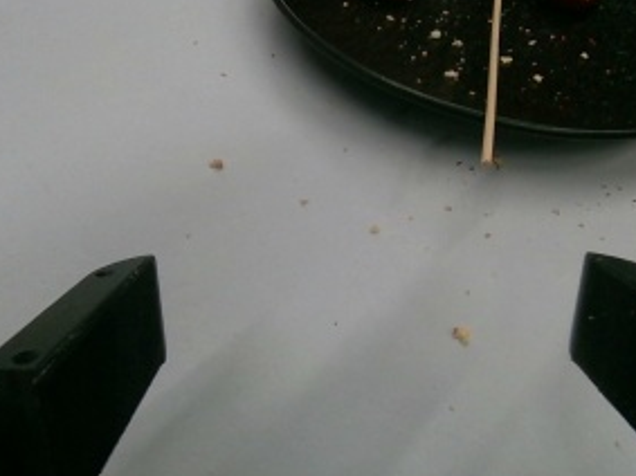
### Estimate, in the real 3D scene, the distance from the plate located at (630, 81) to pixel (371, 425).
I get 16.6 centimetres.

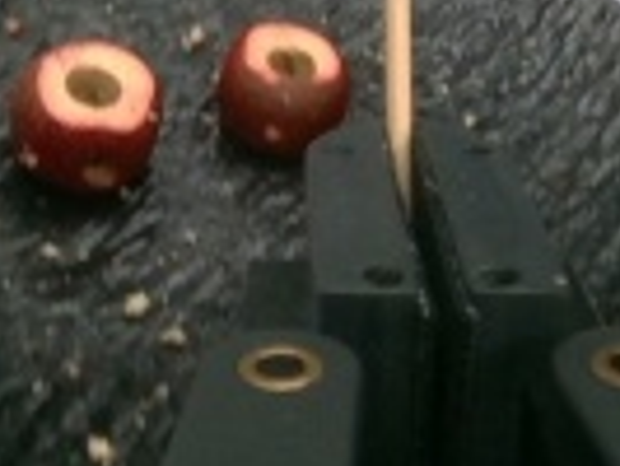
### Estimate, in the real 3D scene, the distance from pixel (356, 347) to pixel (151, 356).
I get 11.1 centimetres.

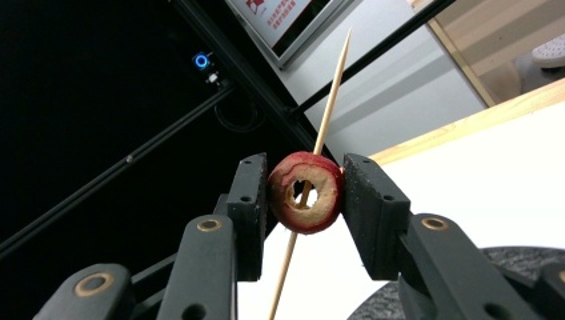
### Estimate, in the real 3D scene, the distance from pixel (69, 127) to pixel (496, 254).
I get 131.4 centimetres.

